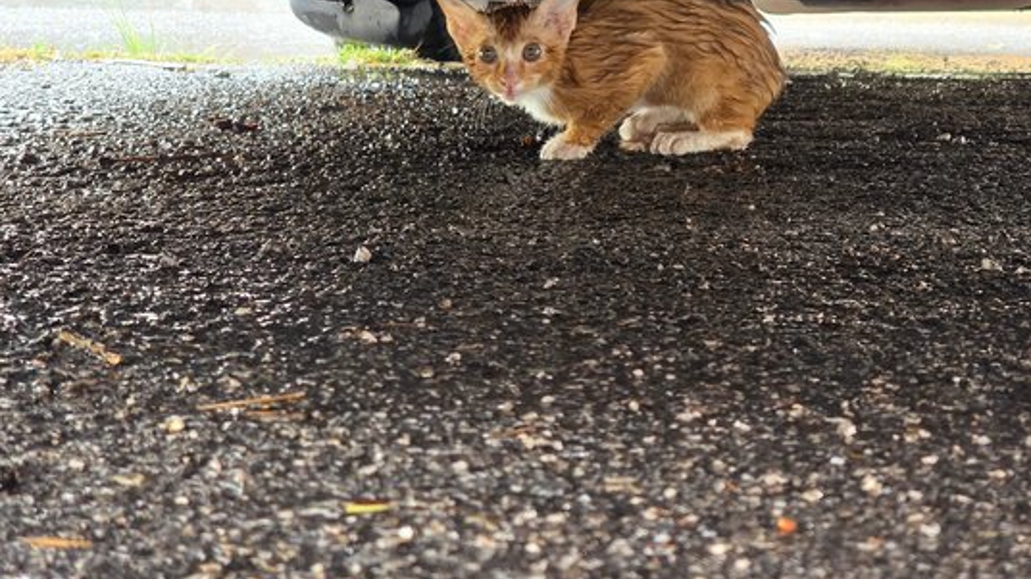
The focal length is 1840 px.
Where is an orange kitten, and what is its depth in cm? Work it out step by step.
Location: (624, 62)
Opposite edges: (454, 39), (781, 81)
Apparent size = sqrt((781 - 454)^2 + (81 - 39)^2) = 330 px
Real size ≈ 20.0 cm
Distance from the camera = focal length * real size / apparent size = 1840 * 20.0 / 330 = 111.5 cm
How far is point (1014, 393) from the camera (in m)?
0.702
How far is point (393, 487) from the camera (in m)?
0.648
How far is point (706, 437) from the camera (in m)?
0.673
